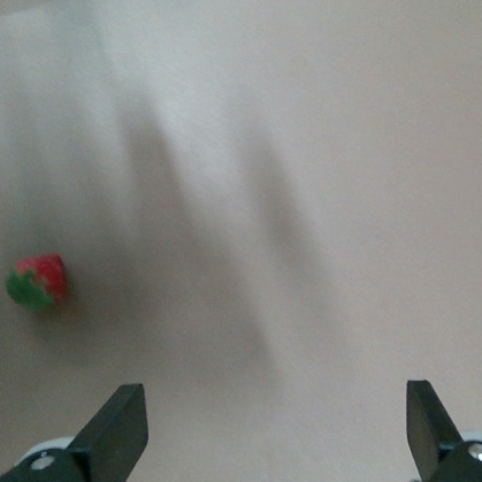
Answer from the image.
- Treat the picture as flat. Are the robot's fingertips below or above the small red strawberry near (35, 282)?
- In the picture, the robot's fingertips are below the small red strawberry near (35, 282).
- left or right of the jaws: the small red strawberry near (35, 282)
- I'm going with left.
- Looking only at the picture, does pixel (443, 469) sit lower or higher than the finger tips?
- In the picture, pixel (443, 469) appears lower than the finger tips.
